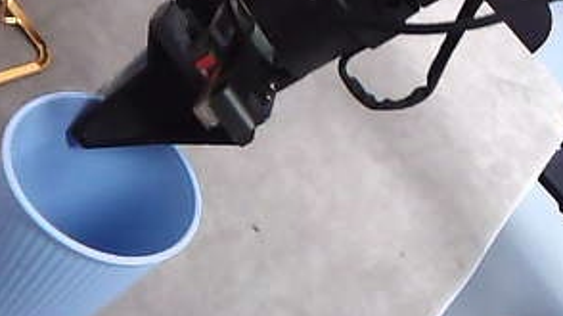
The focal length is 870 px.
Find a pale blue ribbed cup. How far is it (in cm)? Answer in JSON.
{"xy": [69, 259], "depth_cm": 33.5}
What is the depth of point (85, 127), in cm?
37.5
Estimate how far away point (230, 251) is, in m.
0.520
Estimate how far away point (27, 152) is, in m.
0.364
